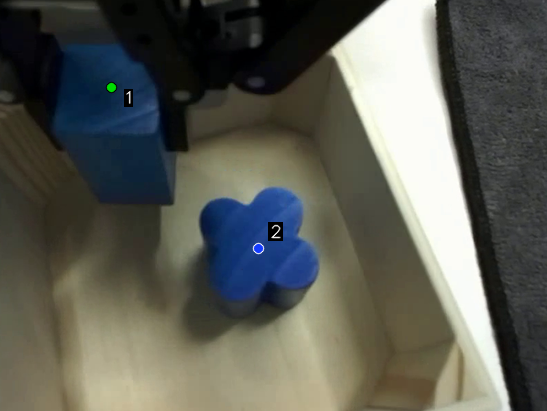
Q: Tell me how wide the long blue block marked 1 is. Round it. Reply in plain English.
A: For the long blue block marked 1, the width is 3 centimetres.
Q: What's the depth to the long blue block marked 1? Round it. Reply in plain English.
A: The long blue block marked 1 is at a depth of 15 centimetres.
